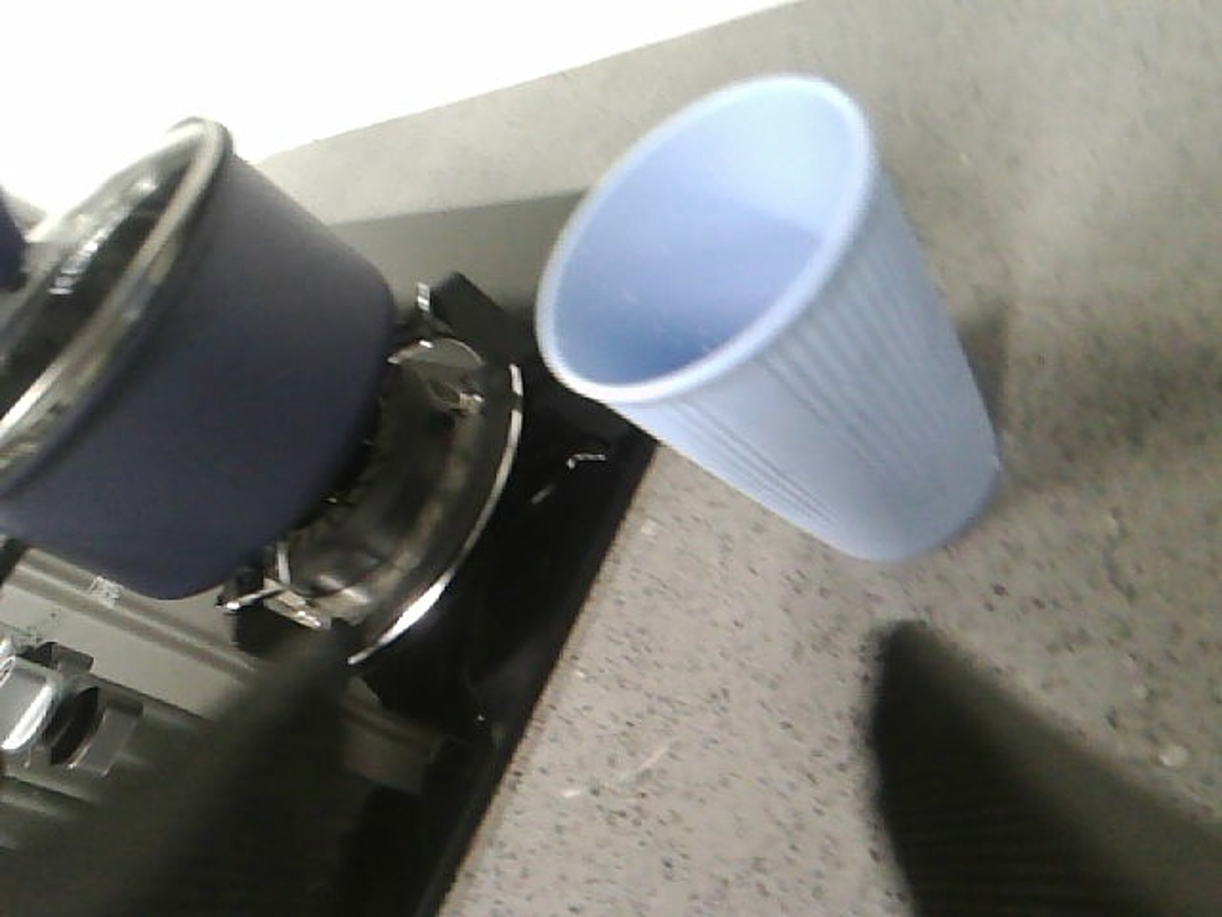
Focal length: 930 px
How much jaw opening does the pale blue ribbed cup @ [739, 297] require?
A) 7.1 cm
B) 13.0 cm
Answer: A
